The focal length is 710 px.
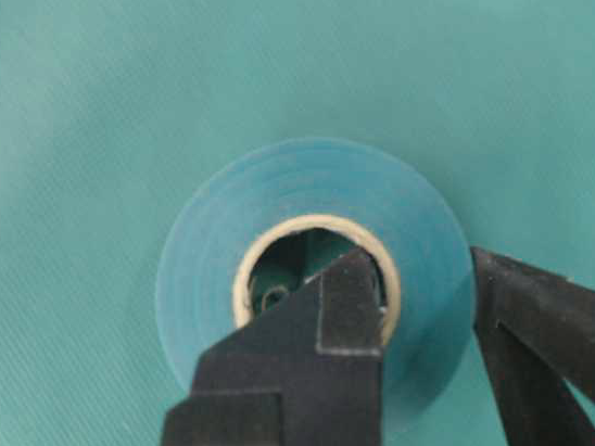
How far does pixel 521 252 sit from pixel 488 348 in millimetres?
39

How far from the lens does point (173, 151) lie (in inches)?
6.60

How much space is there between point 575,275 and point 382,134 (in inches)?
2.49

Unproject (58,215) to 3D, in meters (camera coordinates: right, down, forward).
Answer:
(-0.056, -0.002, 0.165)

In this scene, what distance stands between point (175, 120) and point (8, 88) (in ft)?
0.127

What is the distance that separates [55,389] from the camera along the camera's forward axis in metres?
0.167

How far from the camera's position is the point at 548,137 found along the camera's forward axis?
0.593ft

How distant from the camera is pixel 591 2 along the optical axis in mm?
182

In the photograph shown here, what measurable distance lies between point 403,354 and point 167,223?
63mm

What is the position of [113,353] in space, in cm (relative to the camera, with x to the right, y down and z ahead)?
(-4.4, 3.1, 16.8)

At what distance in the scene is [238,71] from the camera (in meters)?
0.170

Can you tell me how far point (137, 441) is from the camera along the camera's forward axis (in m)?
0.170

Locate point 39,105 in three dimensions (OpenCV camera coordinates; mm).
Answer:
(-60, -27, 164)

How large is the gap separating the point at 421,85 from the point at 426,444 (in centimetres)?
9.1

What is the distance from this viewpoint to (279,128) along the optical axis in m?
0.171

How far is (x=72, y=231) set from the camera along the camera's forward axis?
16.5cm

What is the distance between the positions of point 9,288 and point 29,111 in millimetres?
41

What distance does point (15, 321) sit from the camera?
165 millimetres
